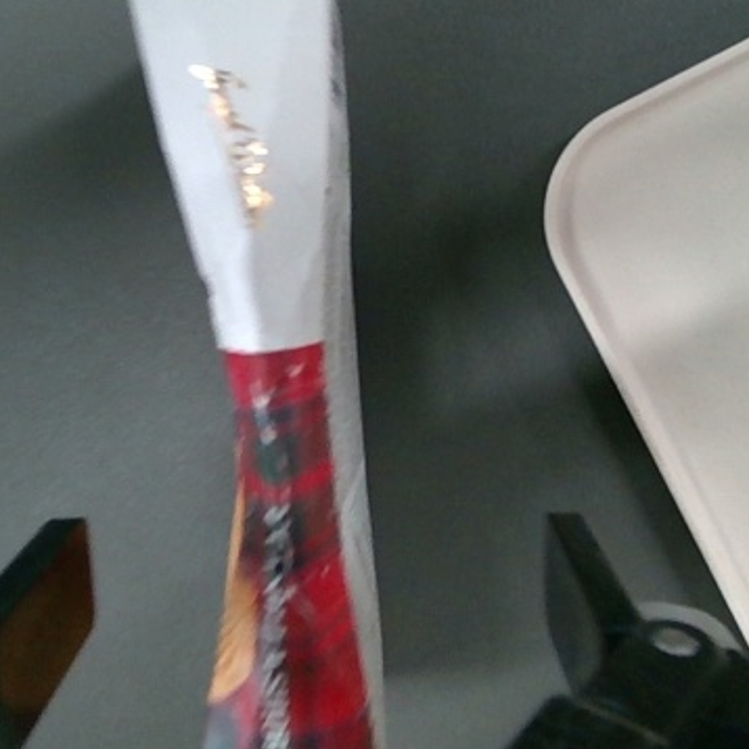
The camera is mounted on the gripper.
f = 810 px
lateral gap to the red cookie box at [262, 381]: 7 mm left
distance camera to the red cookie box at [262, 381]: 142 mm
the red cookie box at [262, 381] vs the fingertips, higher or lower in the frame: higher
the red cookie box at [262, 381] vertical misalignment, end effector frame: 35 mm up
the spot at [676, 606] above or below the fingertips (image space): below
